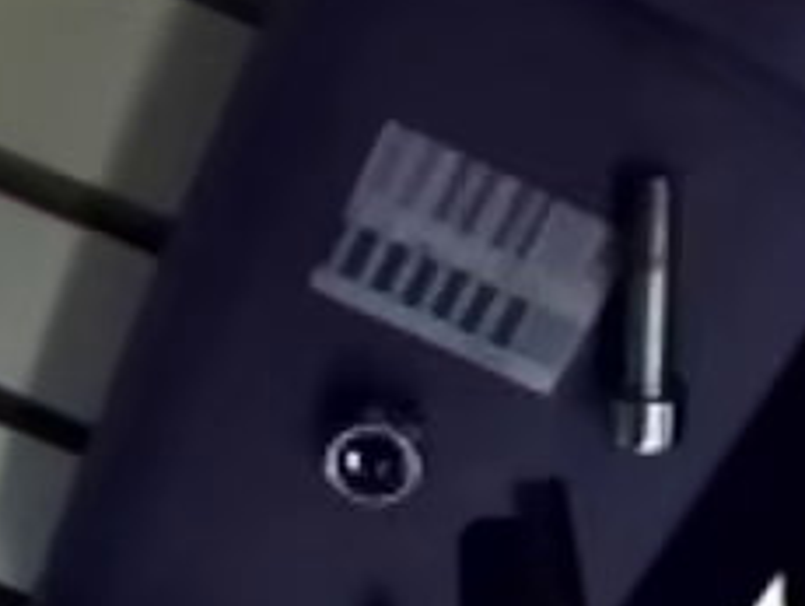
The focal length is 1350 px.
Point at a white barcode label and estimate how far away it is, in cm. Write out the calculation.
Pixel: (474, 264)
Edge pixels: (346, 202), (597, 318)
Size in the image = sqrt((597 - 346)^2 + (318 - 202)^2) = 277 px
True size: about 5.1 cm
Distance from the camera = focal length * true size / size in the image = 1350 * 5.1 / 277 = 24.9 cm
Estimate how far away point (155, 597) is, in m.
0.283
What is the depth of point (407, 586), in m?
0.279
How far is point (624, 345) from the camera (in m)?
0.240
